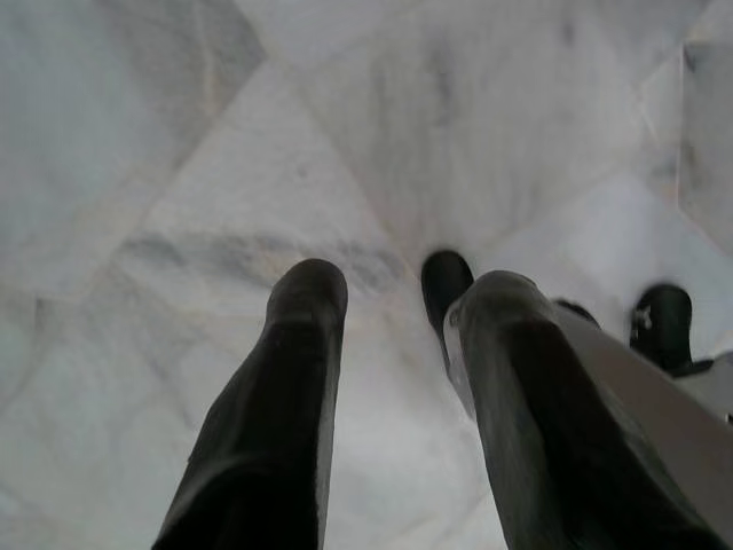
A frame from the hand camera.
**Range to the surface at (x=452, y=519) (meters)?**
Approx. 0.679 m.

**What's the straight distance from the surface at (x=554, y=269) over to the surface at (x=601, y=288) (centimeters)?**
Approx. 7.0 cm.

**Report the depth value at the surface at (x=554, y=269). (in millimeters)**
Approx. 633 mm.

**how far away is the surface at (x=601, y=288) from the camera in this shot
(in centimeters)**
Approx. 63.5 cm.

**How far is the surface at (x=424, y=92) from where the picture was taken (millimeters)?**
Approx. 610 mm.

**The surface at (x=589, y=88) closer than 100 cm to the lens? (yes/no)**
Yes.

